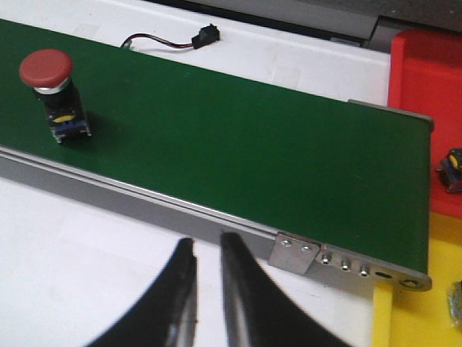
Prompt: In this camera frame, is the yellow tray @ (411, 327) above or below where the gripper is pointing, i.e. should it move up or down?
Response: down

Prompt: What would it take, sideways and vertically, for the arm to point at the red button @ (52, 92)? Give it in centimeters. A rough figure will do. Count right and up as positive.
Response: [-12, +2]

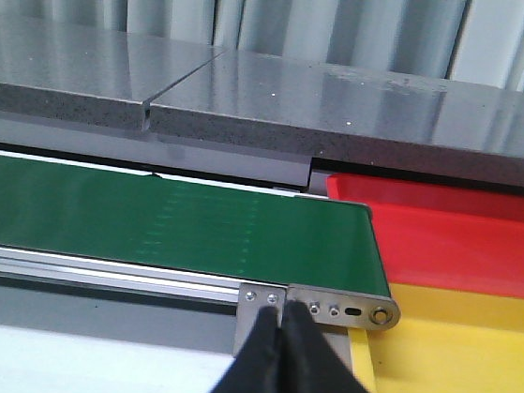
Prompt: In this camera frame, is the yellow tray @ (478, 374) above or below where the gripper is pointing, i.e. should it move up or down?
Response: down

